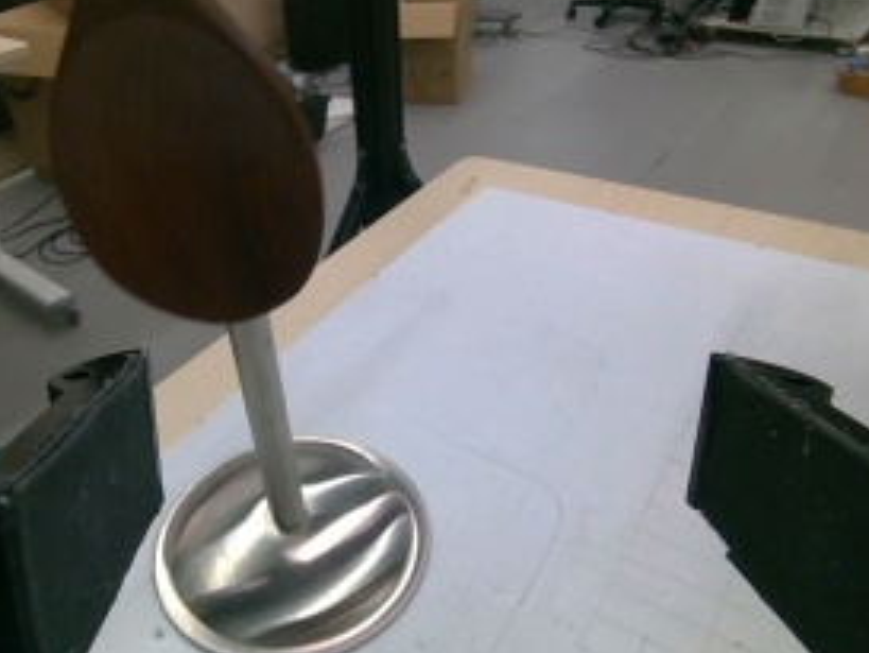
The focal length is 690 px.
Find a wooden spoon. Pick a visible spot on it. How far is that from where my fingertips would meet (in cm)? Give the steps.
Where the fingertips would meet: pixel (415, 402), depth: about 11.4 cm
Wooden spoon: pixel (186, 164), depth: about 18.3 cm
Forward = object depth - fingertip depth = 18.3 - 11.4 = 6.9 cm
Right of the fingertips: about -5.5 cm
Down from the fingertips: about -5.9 cm
Total distance = sqrt(forward^2 + right^2 + down^2) = sqrt(6.9^2 + (-5.5)^2 + (-5.9)^2) = 10.6 cm
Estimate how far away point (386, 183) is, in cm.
150.8
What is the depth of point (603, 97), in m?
2.71
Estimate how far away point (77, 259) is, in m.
1.94
